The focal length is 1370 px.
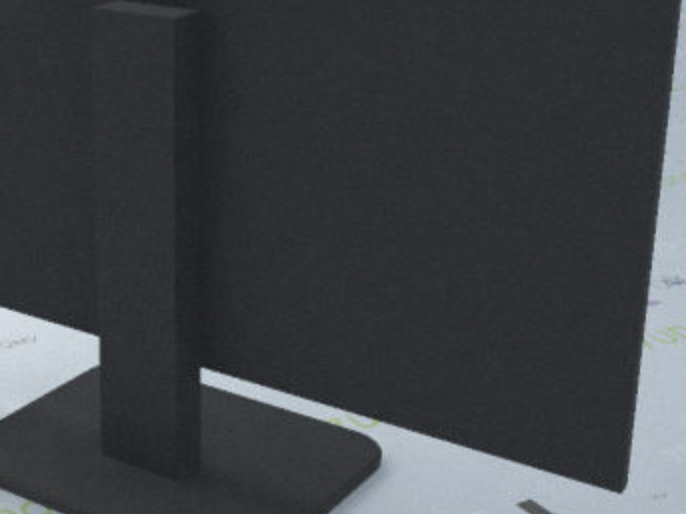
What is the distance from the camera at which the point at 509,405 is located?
0.70 meters

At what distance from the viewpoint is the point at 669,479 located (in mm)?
846

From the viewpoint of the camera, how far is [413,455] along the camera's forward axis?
0.86 metres

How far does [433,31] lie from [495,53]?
0.03m

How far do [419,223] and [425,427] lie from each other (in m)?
0.11

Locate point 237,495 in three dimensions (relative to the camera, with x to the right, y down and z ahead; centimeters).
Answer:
(-6.0, 13.5, 78.1)

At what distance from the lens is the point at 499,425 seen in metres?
0.70

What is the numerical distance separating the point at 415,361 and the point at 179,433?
15.3 cm

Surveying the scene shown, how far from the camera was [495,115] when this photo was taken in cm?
65.5

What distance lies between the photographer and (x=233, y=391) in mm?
925

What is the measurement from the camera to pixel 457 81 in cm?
65.9

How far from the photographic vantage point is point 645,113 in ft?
2.04

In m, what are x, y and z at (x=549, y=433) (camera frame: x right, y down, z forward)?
(0.100, 0.086, 0.693)
